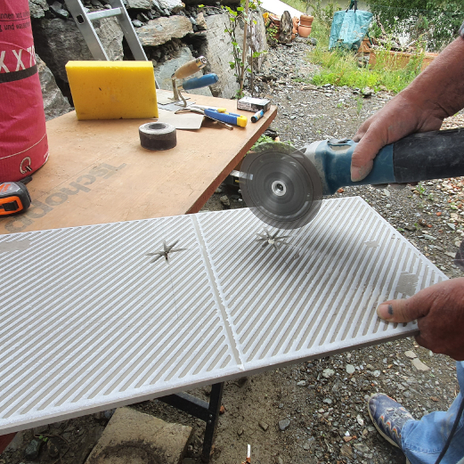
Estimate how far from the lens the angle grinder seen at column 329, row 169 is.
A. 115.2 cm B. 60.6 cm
B.
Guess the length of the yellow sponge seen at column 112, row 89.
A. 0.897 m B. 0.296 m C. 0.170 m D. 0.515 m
C.
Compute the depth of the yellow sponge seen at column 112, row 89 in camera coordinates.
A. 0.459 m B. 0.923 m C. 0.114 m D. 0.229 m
B.
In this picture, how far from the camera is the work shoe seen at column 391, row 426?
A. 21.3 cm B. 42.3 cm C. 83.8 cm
C.
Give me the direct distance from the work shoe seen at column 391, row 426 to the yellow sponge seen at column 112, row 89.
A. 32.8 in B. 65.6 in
A.
